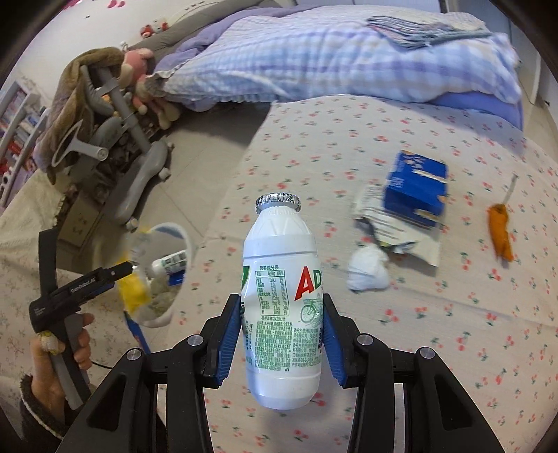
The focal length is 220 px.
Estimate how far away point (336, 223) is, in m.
0.223
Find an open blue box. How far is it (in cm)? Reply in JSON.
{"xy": [414, 189], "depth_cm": 15.7}
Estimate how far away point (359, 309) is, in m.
0.180
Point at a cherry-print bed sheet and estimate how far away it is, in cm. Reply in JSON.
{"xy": [436, 330], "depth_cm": 14.5}
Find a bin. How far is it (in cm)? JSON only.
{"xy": [185, 239], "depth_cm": 31.6}
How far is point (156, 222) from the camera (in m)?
0.884
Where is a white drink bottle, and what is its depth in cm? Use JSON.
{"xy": [283, 299], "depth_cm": 10.1}
